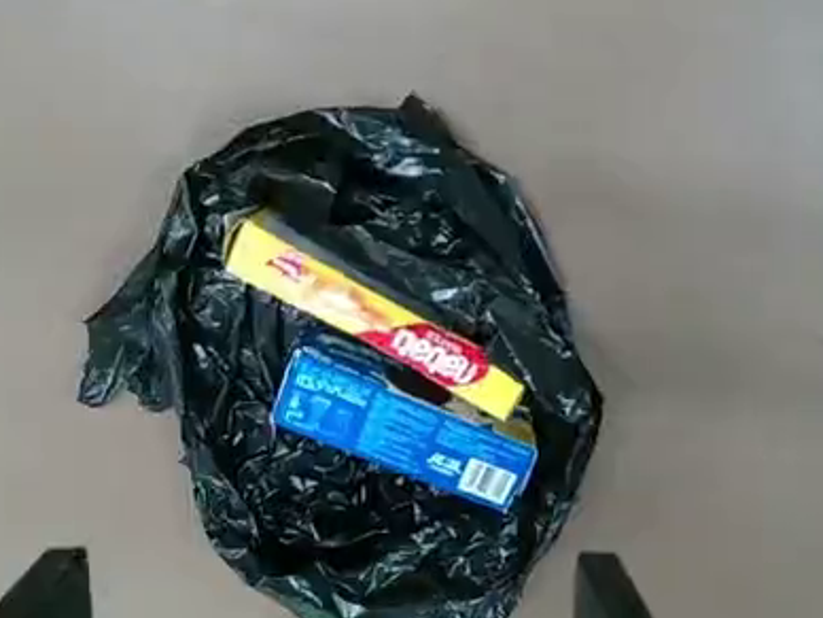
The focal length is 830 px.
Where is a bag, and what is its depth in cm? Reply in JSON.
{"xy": [393, 568], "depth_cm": 58.7}
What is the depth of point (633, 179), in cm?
56.1
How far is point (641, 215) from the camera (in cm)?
56.8
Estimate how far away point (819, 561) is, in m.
0.63
